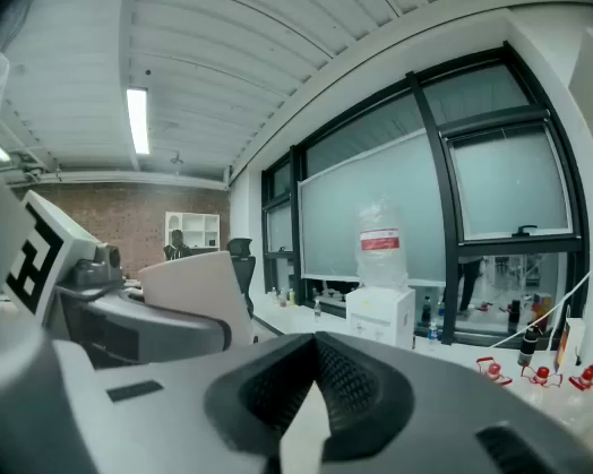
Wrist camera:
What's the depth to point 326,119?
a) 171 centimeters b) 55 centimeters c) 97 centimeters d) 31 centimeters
a

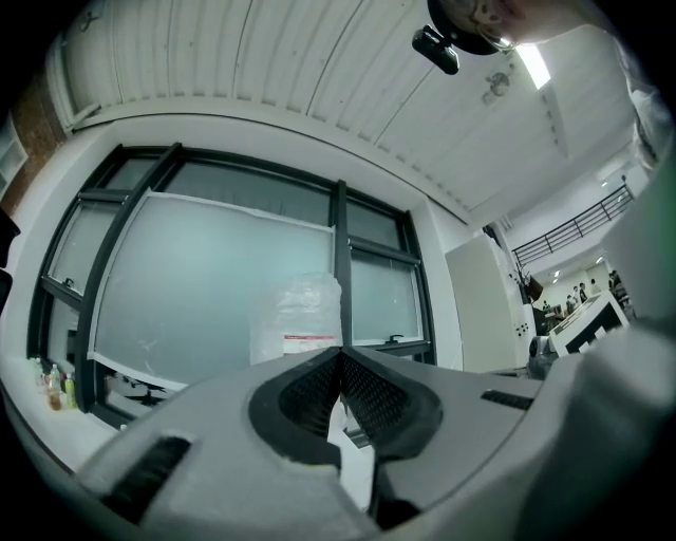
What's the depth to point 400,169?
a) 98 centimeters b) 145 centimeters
b

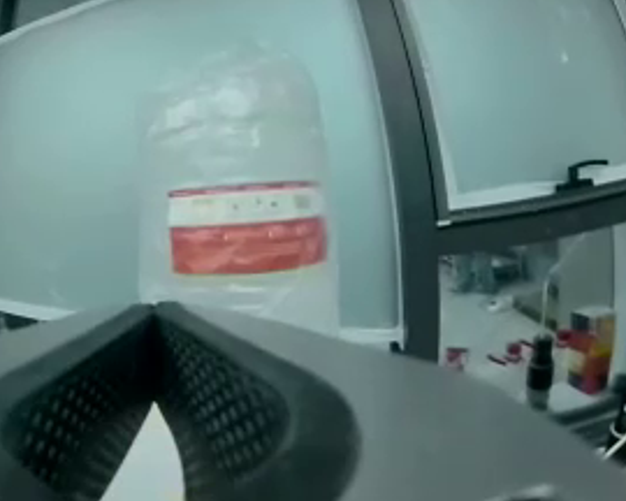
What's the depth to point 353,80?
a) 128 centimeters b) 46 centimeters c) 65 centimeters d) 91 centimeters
d

